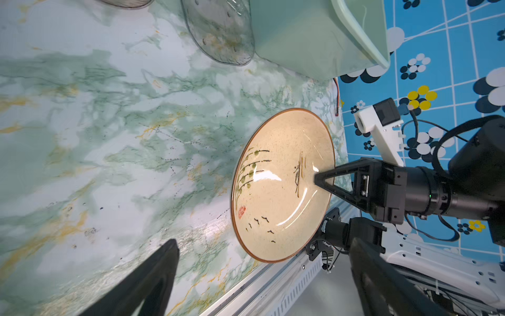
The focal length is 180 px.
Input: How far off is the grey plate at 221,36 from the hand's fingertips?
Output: 13.9 inches.
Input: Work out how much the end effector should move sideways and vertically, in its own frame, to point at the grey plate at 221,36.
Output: Left: 2.9 inches, up: 4.5 inches.
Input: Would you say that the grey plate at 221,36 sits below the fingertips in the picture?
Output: No.
